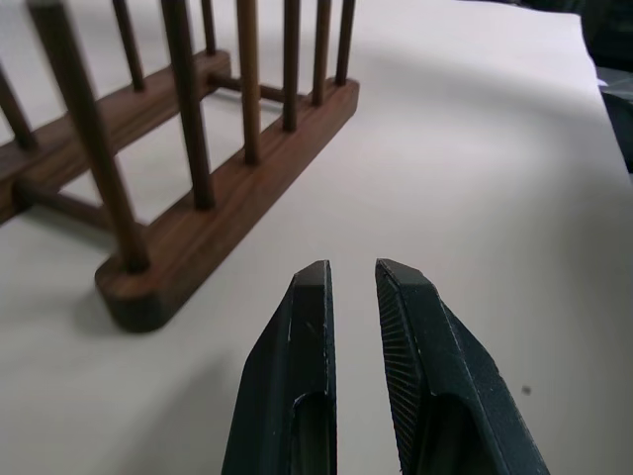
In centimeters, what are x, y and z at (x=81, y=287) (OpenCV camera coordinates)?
(-8.5, 1.8, 14.1)

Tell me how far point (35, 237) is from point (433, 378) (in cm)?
16.9

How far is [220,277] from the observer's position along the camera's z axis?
5.88 inches

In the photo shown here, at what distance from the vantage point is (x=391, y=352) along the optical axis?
78mm

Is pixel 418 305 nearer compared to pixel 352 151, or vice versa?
pixel 418 305

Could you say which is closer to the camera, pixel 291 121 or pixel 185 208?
pixel 185 208

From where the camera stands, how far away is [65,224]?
0.166m

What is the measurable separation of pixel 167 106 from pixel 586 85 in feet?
1.112

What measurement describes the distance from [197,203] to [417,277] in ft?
0.338

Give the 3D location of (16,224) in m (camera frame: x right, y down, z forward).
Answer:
(-0.127, -0.006, 0.165)

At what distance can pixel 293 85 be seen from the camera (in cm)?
19.2

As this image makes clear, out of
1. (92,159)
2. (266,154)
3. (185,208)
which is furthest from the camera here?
(266,154)

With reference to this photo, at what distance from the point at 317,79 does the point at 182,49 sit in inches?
4.51

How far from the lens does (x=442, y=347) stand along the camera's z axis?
6.5 centimetres

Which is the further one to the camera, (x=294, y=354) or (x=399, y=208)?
(x=399, y=208)

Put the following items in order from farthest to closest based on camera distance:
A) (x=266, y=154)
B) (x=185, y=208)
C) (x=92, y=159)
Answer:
(x=266, y=154), (x=185, y=208), (x=92, y=159)

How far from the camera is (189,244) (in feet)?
0.477

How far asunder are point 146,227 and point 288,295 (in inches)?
3.50

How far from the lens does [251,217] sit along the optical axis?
17.2 centimetres

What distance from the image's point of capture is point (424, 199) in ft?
0.640

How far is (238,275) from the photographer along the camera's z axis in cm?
15.1

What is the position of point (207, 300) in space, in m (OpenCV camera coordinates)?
(-0.039, 0.022, 0.141)

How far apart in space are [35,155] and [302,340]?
0.596 ft
